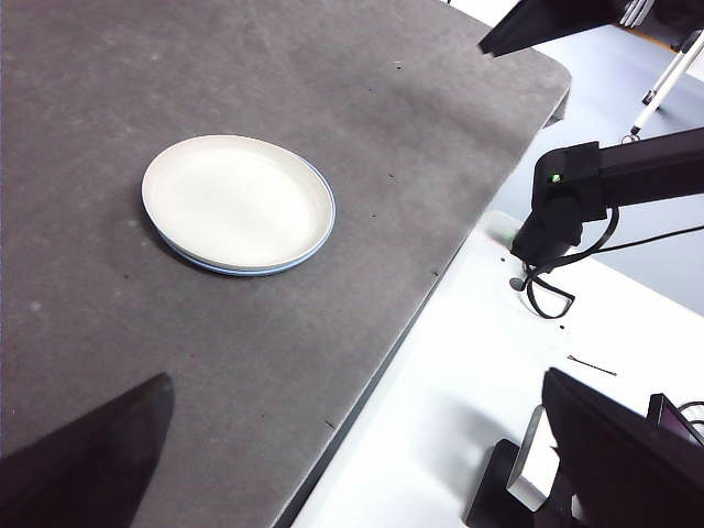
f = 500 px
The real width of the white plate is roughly 20.5 centimetres.
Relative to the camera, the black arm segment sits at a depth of 50.5 centimetres.
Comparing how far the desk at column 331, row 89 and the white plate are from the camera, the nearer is the white plate.
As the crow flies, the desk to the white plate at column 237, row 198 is 27.9 centimetres.
